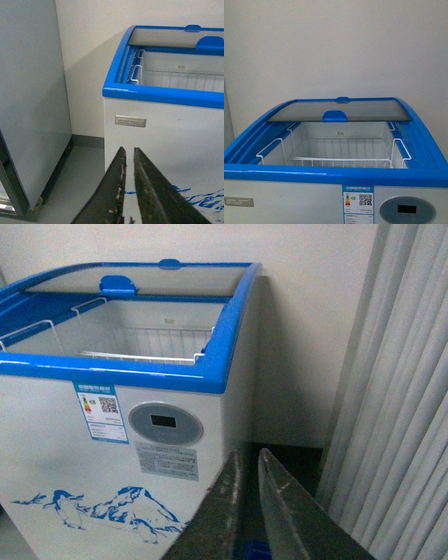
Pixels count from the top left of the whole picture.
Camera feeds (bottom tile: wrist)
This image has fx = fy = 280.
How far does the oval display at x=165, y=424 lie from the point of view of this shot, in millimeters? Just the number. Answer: 408
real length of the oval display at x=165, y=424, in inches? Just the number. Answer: 4.3
